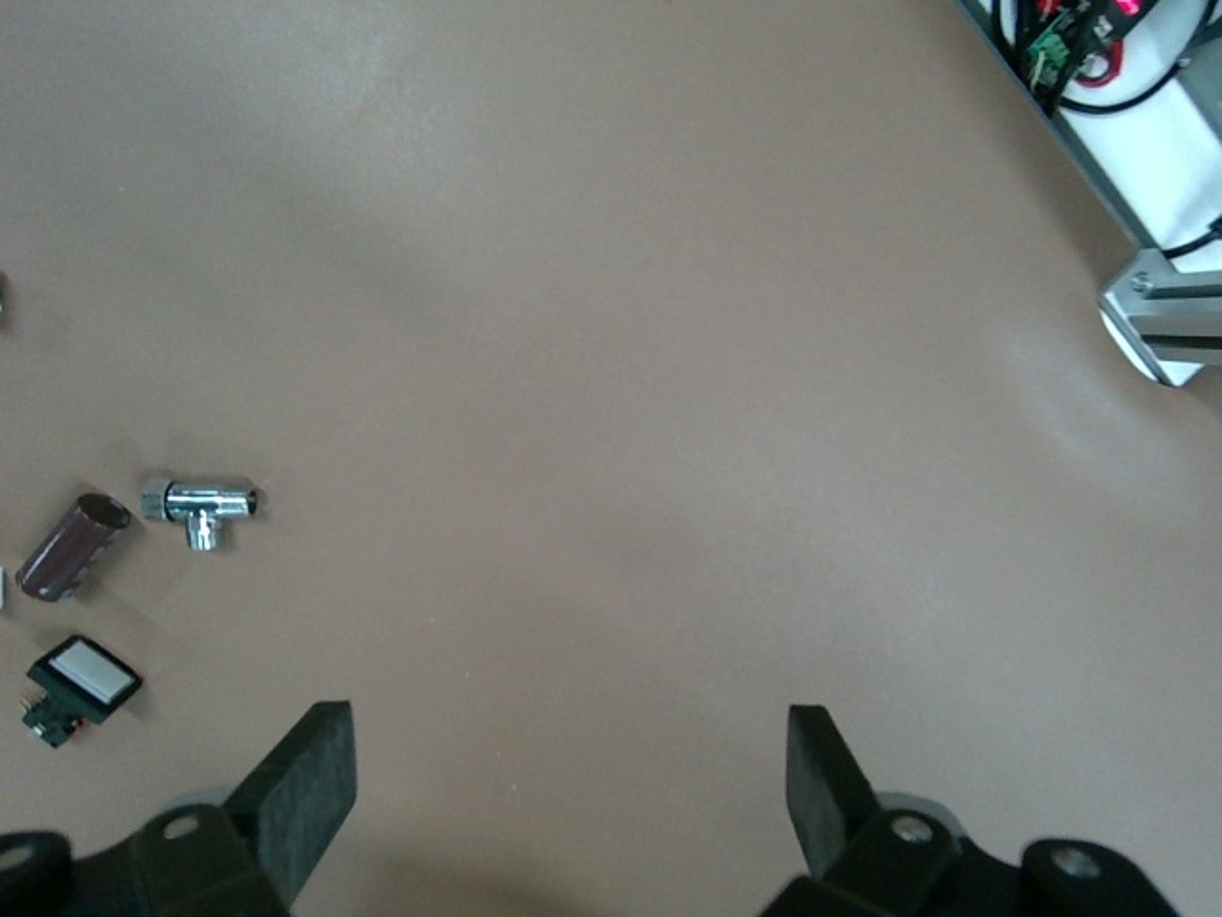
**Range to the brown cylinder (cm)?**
42cm.

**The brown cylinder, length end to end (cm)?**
7cm.

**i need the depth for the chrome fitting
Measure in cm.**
42cm.

